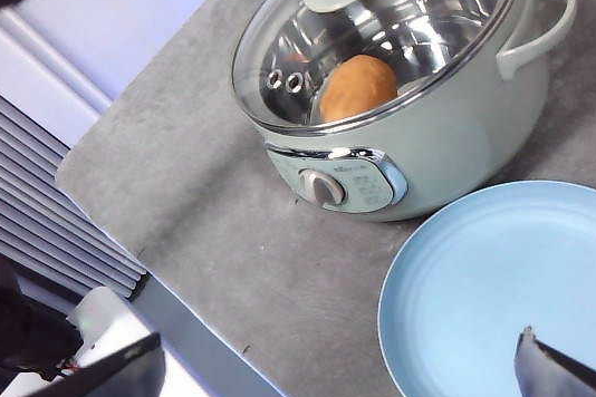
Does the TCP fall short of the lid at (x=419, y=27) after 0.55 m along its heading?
nope
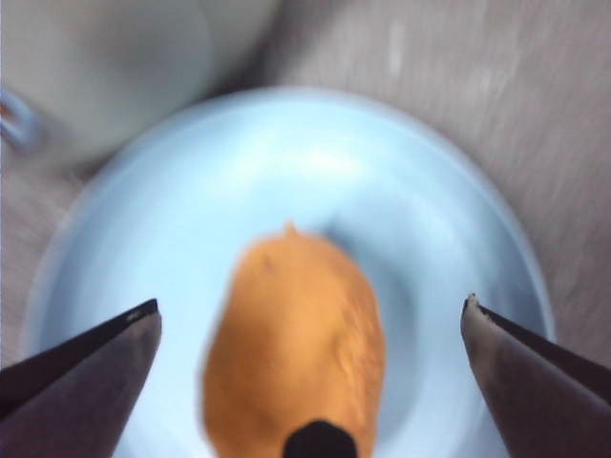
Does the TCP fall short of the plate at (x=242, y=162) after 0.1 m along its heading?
nope
